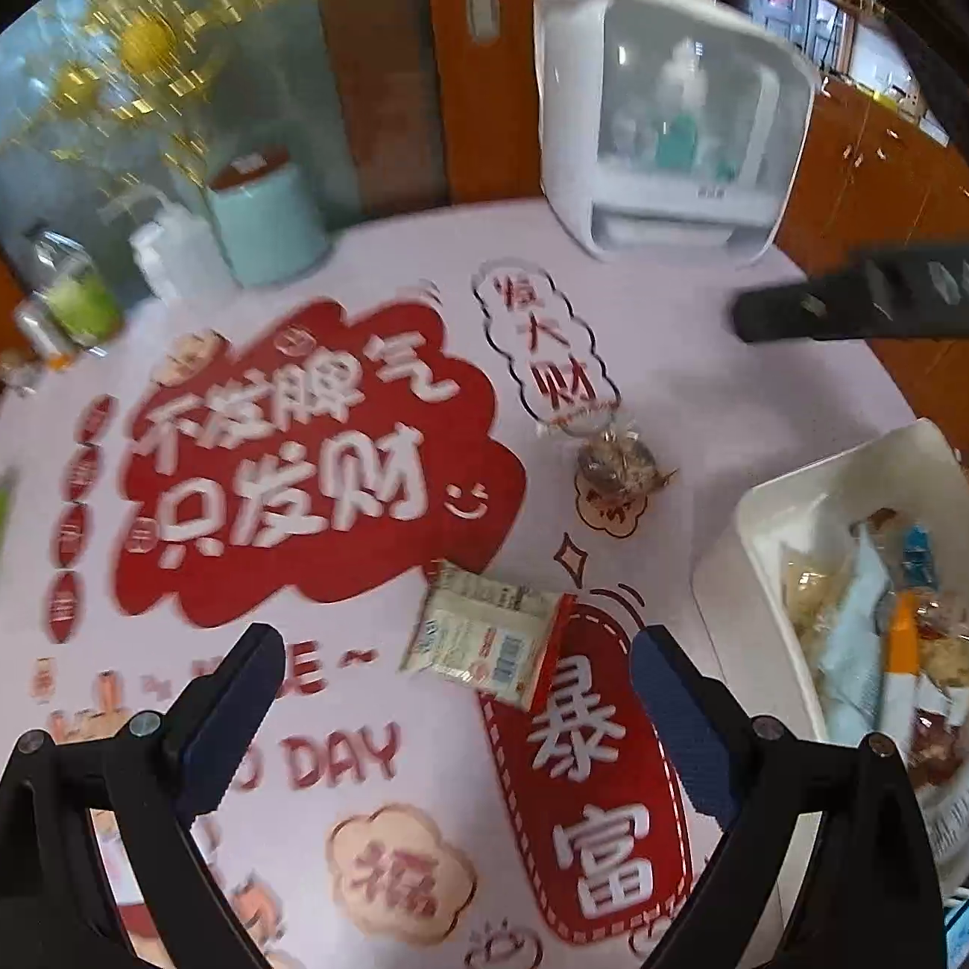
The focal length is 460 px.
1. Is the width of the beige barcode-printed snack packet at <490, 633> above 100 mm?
Nope.
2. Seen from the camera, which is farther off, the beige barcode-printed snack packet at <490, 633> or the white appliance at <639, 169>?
white appliance
